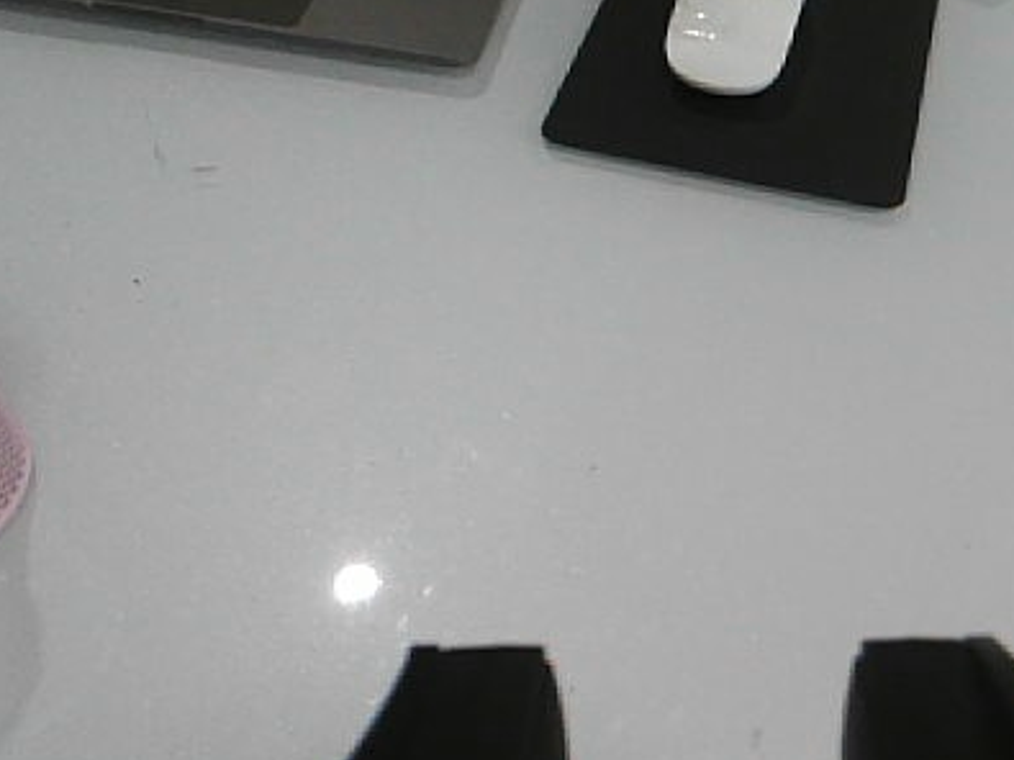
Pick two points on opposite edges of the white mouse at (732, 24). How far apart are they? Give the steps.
True size: about 5.7 cm
Opposite edges: (674, 5), (788, 43)
Size in pixels = sqrt((788 - 674)^2 + (43 - 5)^2) = 120 px
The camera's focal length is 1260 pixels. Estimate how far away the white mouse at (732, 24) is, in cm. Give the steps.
Distance = focal length * true size / size in pixels = 1260 * 5.7 / 120 = 59.9 cm
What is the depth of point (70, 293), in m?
0.480
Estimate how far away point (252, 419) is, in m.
0.448
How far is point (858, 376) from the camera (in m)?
0.484
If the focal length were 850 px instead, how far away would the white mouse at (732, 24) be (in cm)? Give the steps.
Distance = focal length * true size / size in pixels = 850 * 5.7 / 120 = 40.4 cm
